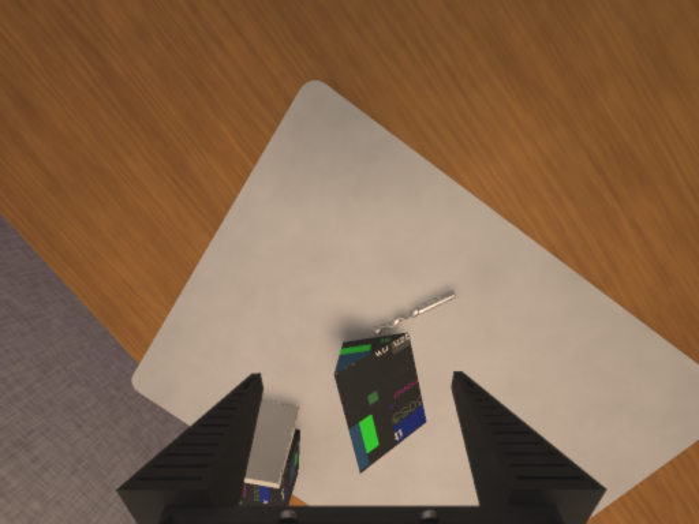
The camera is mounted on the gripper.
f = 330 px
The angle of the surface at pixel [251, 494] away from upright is 90 degrees.
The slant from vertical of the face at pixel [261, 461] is 22 degrees.
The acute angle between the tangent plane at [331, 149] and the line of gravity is 90 degrees.
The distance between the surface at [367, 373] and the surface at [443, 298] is 98 mm.
